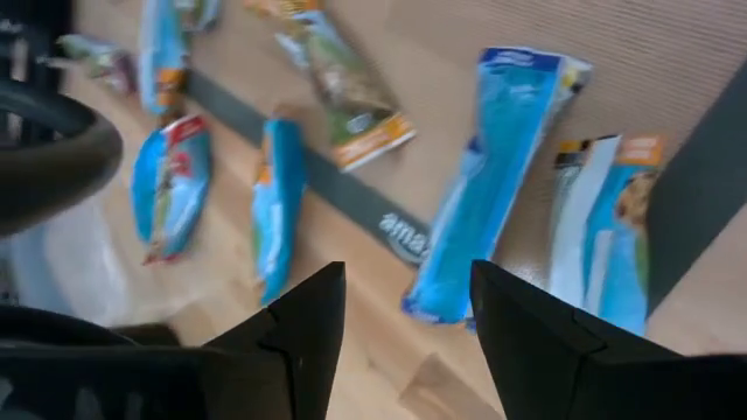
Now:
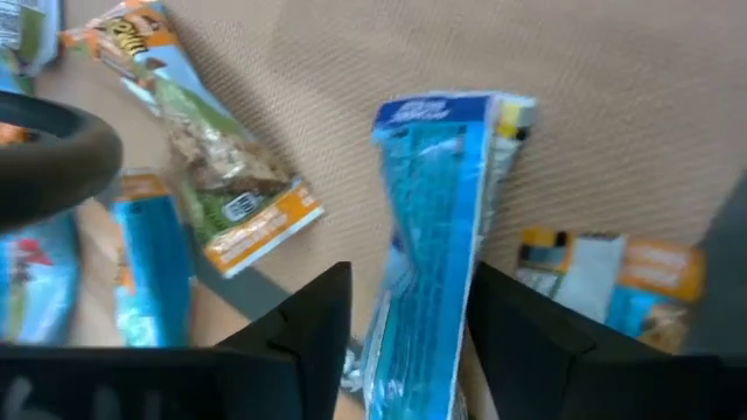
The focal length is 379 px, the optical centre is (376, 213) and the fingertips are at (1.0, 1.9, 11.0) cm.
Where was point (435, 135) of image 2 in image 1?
[522, 77]
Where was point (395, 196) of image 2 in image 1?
[485, 112]
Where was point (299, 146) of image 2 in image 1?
[403, 87]
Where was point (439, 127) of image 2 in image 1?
[525, 72]
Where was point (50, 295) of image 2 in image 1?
[186, 200]
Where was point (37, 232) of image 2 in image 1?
[188, 149]
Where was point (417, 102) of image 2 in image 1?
[512, 52]
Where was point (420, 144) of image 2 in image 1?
[511, 80]
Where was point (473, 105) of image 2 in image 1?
[550, 61]
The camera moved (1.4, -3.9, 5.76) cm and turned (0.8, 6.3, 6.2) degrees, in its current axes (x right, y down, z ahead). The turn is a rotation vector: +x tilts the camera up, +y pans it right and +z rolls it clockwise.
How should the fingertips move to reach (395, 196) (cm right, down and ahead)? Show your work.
Same point in image 1: (485, 112)
Lens distortion: small
With the camera's turn undone = (485, 112) rotated by (-0.8, -6.3, -6.2) degrees = (430, 111)
Parallax in y = 111 − 196 = -85 px
Pixels from centre = 111 − 213 = -102 px
Depth = (focal length × move down − pixels from centre × move ahead) / parallax = (379 × (-3.9) − (-102) × 5.76) / (-85) = (-1478.1 − (-587.52)) / (-85) = -890.58 / (-85) = 10.5 cm
Right of the camera = (x − centre x) × depth / focal length = (395 − 376) × 10.5 / 379 = 0.5 cm
Down from the camera = (y − centre y) × depth / focal length = (196 − 213) × 10.5 / 379 = -0.5 cm
Offset = (right, down, depth) − fingertips = (0.5, -0.5, 10.5) − (1.0, 1.9, 11.0) = (-0.5, -2.4, -0.5) cm
Between the fingers? no
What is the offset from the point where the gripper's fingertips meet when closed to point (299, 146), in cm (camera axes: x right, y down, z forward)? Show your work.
Same point in image 1: (403, 87)
Lens distortion: small
With the camera's turn undone = (403, 87) rotated by (-0.8, -6.3, -6.2) degrees = (348, 93)
Parallax in y = 93 − 146 = -53 px
Pixels from centre = 93 − 213 = -120 px
Depth = (focal length × move down − pixels from centre × move ahead) / parallax = (379 × (-3.9) − (-120) × 5.76) / (-53) = (-1478.1 − (-691.2)) / (-53) = -786.9 / (-53) = 14.8 cm
Right of the camera = (x − centre x) × depth / focal length = (299 − 376) × 14.8 / 379 = -3.0 cm
Down from the camera = (y − centre y) × depth / focal length = (146 − 213) × 14.8 / 379 = -2.6 cm
Offset = (right, down, depth) − fingertips = (-3.0, -2.6, 14.8) − (1.0, 1.9, 11.0) = (-4.0, -4.5, 3.8) cm
Between the fingers? no
